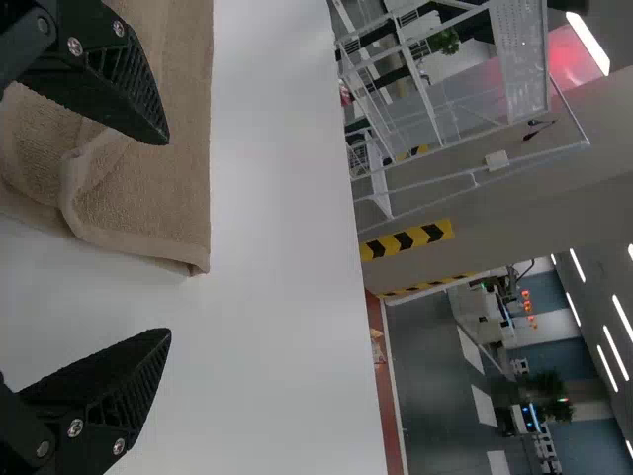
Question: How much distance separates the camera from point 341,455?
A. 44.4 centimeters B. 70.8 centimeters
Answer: A

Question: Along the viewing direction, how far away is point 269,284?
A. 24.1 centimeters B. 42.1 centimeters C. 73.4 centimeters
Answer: B

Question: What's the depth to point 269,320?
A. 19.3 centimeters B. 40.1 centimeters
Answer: B

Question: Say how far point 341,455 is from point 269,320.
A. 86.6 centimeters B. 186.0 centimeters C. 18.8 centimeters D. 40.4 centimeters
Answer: C

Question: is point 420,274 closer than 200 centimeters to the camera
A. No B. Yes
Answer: A

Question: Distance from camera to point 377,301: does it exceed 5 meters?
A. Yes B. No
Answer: B

